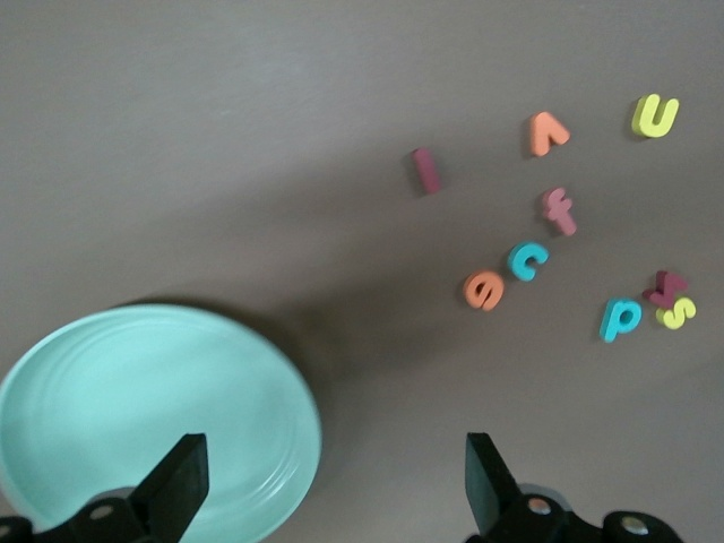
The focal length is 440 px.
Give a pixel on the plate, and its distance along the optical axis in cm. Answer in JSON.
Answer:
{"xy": [136, 406], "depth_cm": 28.7}

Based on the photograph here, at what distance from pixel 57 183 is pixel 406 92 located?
20.9cm

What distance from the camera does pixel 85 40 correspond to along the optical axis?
23.0cm

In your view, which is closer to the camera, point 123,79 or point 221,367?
point 123,79

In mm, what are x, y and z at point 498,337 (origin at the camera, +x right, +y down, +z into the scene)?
(95, 44, 314)

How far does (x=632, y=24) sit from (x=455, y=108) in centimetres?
11.8

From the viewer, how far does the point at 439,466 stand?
1.123 ft

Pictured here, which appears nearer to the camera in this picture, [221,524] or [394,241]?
[394,241]

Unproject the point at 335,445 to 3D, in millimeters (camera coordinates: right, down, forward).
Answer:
(-22, 125, 324)

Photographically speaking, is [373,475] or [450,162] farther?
[373,475]

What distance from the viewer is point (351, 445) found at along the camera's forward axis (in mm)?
326

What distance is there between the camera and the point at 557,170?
0.283 m

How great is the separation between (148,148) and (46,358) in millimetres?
138

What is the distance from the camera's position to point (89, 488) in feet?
0.978

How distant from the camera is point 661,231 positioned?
30.5 centimetres

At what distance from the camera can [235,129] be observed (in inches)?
9.92

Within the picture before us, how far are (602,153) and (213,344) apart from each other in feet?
0.915

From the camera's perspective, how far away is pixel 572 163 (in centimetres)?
28.3
